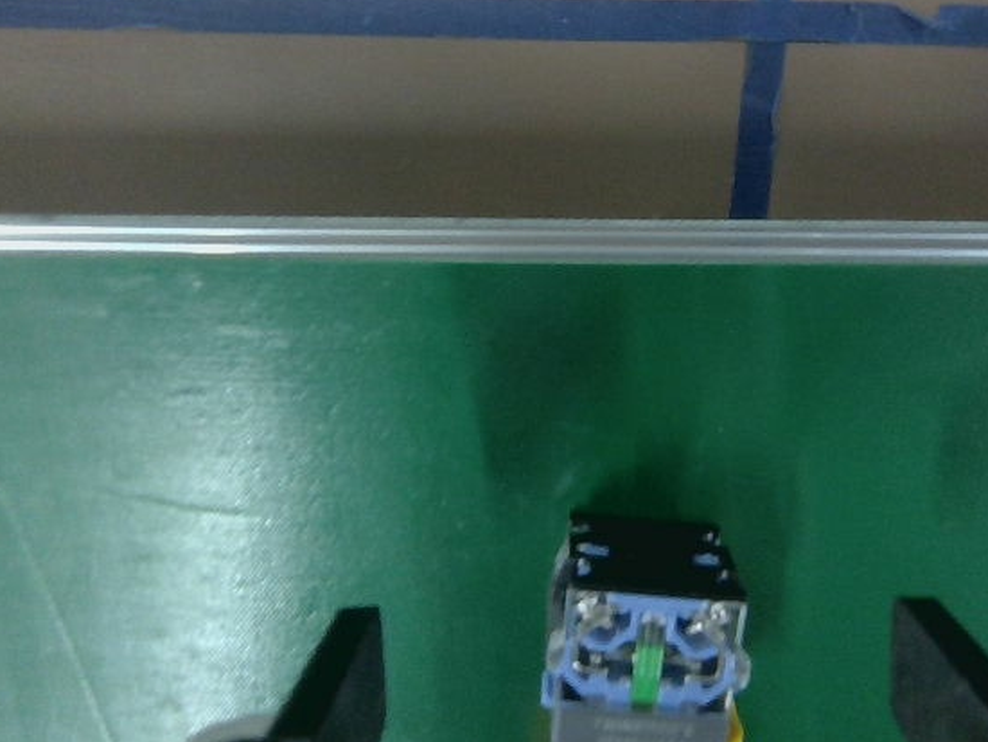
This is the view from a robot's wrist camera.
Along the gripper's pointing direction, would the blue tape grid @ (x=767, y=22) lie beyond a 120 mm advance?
Nope

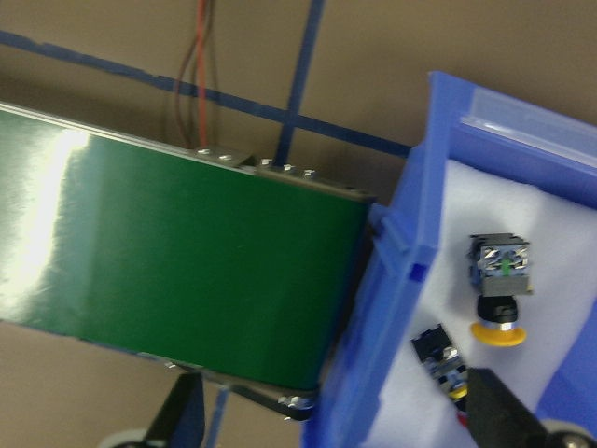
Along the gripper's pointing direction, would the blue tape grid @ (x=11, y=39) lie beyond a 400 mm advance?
Nope

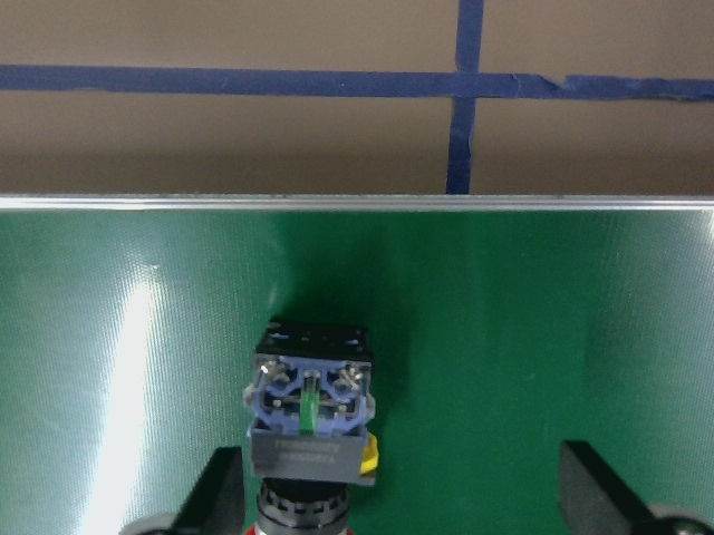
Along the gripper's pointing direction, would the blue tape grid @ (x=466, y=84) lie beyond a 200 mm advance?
Nope

